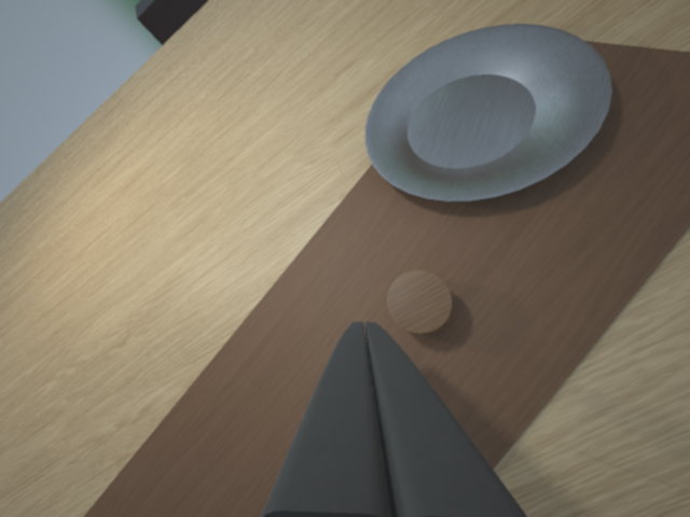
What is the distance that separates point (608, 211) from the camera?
0.15 meters

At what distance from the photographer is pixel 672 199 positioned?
146 millimetres

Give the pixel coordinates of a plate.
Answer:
(487, 112)

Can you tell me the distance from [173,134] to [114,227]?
18.2cm

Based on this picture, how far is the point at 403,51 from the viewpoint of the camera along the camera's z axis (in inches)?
10.68

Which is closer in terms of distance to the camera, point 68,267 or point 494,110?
point 494,110

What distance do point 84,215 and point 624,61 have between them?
737mm

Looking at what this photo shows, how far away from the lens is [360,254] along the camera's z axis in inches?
8.31

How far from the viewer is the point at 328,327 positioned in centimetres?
20.1

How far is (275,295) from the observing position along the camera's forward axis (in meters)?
0.23

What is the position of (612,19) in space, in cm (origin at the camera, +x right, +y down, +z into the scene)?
(21.5, -19.1, 19.5)

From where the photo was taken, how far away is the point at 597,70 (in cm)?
16.9

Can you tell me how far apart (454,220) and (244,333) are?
21.2 cm

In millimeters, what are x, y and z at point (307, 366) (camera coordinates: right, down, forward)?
(-30, 88, 198)

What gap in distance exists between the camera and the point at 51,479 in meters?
0.27

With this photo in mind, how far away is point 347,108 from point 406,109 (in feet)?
0.25

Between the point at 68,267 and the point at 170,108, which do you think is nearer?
the point at 68,267

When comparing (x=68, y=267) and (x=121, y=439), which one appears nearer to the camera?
(x=121, y=439)
